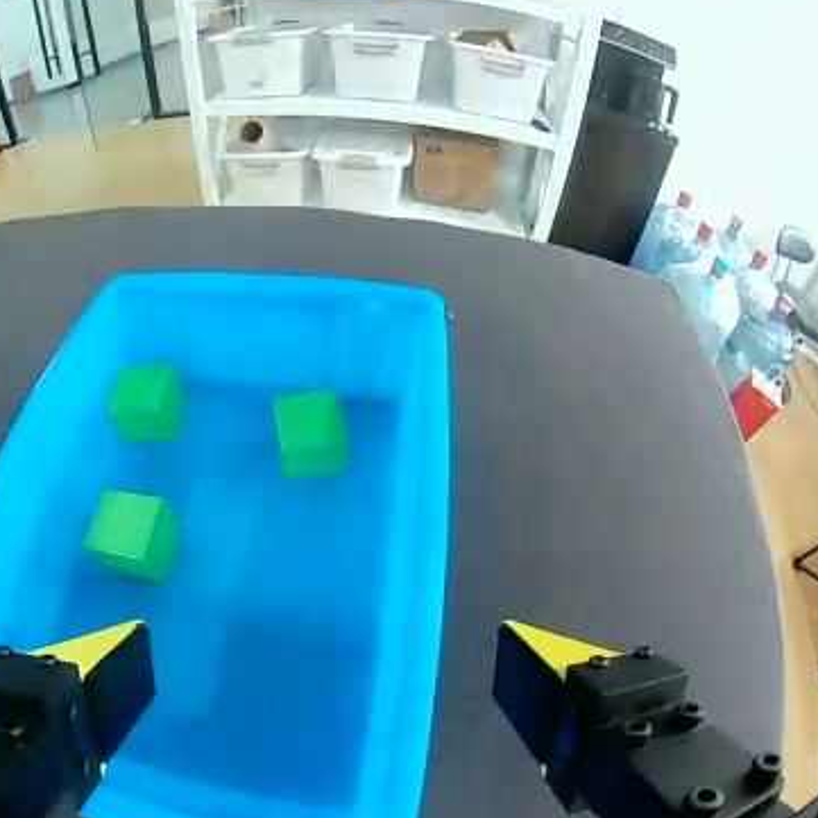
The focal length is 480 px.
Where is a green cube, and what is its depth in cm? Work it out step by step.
Position in the image: (313, 438)
Edges: (306, 392), (319, 474)
Apparent size = √((319 − 306)² + (474 − 392)²) = 83 px
Physical size ≈ 3.9 cm
Distance from the camera = focal length × physical size / apparent size = 480 × 3.9 / 83 = 22.6 cm
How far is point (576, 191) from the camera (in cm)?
116.5
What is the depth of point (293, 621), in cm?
19.5
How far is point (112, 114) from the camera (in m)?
2.382
